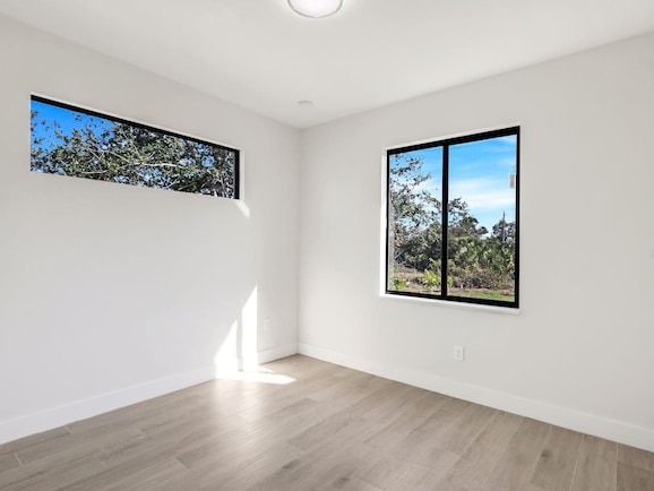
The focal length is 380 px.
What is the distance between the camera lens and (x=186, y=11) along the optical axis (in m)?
2.29

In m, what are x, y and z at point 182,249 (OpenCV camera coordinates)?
(-1.23, 0.04, 3.29)

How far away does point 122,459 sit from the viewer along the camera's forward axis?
221 centimetres

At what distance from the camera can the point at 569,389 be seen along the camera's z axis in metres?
2.59

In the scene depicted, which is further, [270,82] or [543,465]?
[270,82]

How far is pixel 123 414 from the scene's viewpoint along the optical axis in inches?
110

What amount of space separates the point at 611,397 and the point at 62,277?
3727 millimetres

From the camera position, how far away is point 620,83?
8.02 feet

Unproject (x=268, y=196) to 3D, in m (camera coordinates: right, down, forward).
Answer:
(-0.61, -0.52, 4.05)

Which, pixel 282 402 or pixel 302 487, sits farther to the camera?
pixel 282 402

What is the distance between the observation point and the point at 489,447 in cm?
234

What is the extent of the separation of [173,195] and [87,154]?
26.0 inches

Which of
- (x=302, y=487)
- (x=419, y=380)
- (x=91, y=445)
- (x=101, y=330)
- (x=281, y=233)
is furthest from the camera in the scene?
(x=281, y=233)

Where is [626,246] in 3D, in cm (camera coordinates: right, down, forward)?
(192, 0, 240)

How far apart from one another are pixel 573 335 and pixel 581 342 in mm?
61

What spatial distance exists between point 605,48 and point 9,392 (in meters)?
4.41

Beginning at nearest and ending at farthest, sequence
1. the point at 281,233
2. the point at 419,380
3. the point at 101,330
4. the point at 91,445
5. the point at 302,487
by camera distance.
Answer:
the point at 302,487
the point at 91,445
the point at 101,330
the point at 419,380
the point at 281,233

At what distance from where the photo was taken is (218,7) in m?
2.24

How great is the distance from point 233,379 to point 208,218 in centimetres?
149

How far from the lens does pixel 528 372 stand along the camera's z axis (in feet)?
9.08

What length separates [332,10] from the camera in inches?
85.1

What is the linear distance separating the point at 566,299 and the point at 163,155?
10.8 feet

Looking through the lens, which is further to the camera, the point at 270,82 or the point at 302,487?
the point at 270,82
